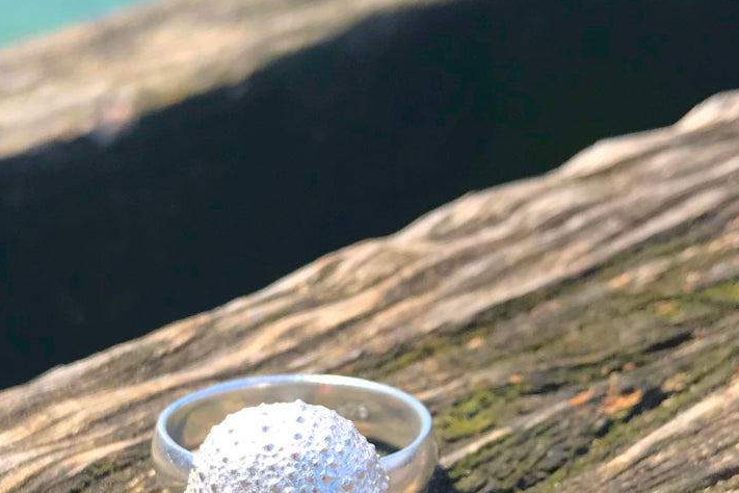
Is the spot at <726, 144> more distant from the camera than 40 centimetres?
No.
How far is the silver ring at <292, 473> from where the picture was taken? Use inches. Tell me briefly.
Seen from the camera, the silver ring at <292, 473> lies at a depth of 4.6 inches.
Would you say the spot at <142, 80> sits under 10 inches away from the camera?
Yes.
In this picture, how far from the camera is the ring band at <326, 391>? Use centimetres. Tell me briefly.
Relative to the camera, the ring band at <326, 391> sits at a depth of 13.6 centimetres.
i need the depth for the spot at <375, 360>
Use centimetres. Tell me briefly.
Measured from the camera, the spot at <375, 360> is 14.2 centimetres away.
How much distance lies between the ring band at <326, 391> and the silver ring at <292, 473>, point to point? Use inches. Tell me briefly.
The ring band at <326, 391> and the silver ring at <292, 473> are 0.8 inches apart.
